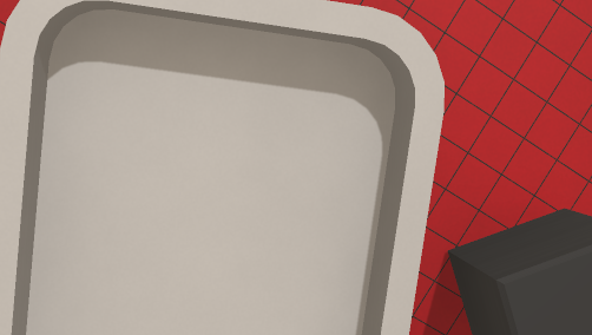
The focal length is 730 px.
From where this photo was taken, how far away is the tray at (198, 216), in millimeters?
roughly 183 millimeters
Say the depth of point (14, 203). Report lengths in millimeters.
roughly 160 millimeters
Point (440, 1) — depth, in millimeters?
roughly 190 millimeters
Is the cube at (559, 307) at less than 400 millimeters from the camera? Yes or no?
yes
What's the distance from my viewpoint to point (97, 144), in millimeters?
roughly 178 millimeters
If you measured straight from the cube at (559, 307) to the tray at (198, 216) with a ruler, what would you get, in millimeters?
roughly 88 millimeters
Distance of point (500, 125) from the lens, in millimeters?
roughly 195 millimeters
